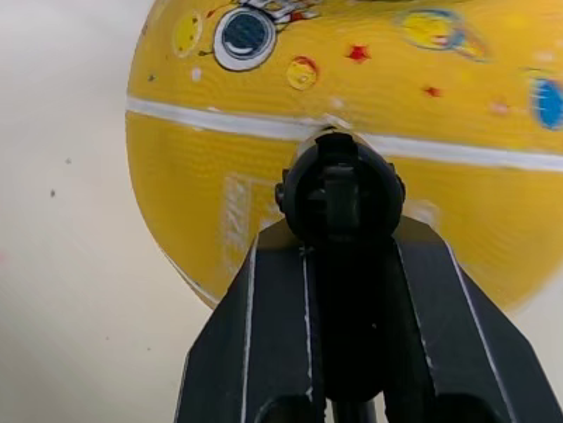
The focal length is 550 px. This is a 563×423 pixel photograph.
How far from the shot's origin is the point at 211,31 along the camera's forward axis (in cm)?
14.6

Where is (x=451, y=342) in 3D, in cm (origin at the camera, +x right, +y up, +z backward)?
(1.9, -1.5, -6.3)

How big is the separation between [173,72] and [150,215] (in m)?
0.042

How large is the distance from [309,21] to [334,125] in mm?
30

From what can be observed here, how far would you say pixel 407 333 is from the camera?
0.215ft

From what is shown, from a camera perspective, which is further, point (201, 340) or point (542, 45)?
point (542, 45)

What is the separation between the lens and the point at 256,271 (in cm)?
7.5

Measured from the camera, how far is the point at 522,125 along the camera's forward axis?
131 mm

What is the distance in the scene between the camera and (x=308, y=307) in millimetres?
67

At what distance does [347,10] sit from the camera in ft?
0.461

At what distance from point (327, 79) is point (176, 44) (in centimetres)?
4.7

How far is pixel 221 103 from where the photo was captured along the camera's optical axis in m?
0.140

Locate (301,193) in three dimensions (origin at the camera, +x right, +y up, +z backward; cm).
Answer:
(0.3, 0.3, -8.3)

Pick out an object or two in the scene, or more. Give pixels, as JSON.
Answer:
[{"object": "needle", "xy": [336, 187]}]

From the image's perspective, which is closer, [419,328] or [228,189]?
[419,328]

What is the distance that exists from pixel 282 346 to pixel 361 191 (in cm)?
2.9

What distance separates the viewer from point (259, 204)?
136 millimetres
